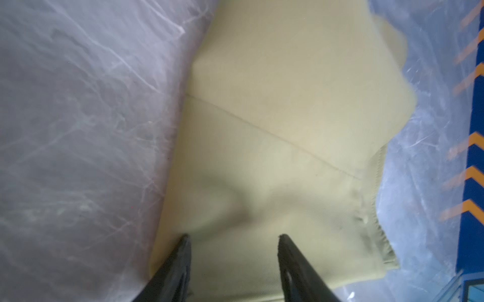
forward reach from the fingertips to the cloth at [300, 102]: 4.8 centimeters.
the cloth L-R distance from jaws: Right by 4.2 centimeters.
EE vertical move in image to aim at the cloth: Up.
